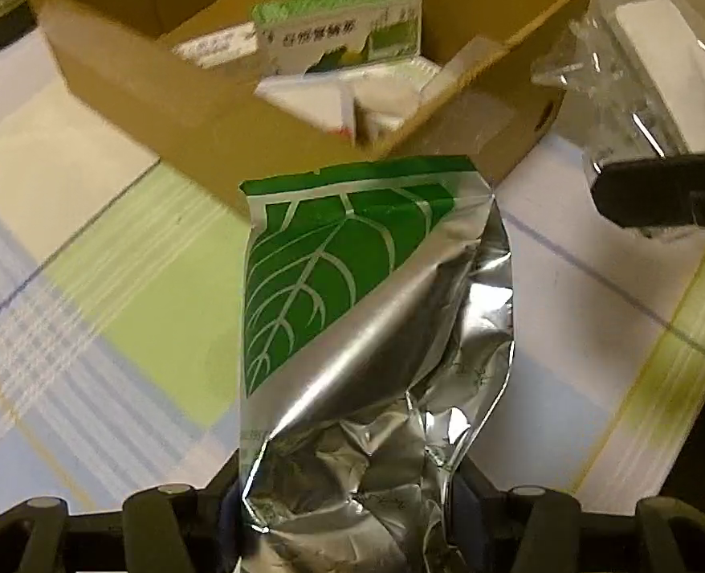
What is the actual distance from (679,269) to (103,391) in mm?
361

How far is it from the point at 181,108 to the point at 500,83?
6.65 inches

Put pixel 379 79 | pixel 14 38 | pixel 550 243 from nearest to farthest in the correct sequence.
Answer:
pixel 550 243, pixel 379 79, pixel 14 38

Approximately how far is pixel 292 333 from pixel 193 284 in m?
0.243

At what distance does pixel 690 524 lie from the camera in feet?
0.258

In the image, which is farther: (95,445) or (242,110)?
(95,445)

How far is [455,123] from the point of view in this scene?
26.7 cm

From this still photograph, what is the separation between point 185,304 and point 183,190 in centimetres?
9.0

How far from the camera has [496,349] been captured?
126mm

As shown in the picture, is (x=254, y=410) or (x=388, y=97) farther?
(x=388, y=97)

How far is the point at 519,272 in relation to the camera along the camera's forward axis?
349 mm

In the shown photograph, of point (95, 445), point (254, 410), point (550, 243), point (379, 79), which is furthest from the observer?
point (379, 79)

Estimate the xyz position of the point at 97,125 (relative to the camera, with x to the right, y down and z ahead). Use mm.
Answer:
(-200, -128, 431)

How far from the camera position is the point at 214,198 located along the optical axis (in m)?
0.383

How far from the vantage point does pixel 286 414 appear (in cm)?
11.5

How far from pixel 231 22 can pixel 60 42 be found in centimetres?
16.6

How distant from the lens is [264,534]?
0.109m

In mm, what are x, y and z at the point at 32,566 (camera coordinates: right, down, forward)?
(-44, 38, 67)

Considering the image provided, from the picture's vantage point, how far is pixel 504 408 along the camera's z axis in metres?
0.305

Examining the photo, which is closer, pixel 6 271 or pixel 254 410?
pixel 254 410

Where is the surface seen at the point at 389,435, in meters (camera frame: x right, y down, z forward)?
(0.007, 0.030, 0.118)

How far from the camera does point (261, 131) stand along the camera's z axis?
271mm
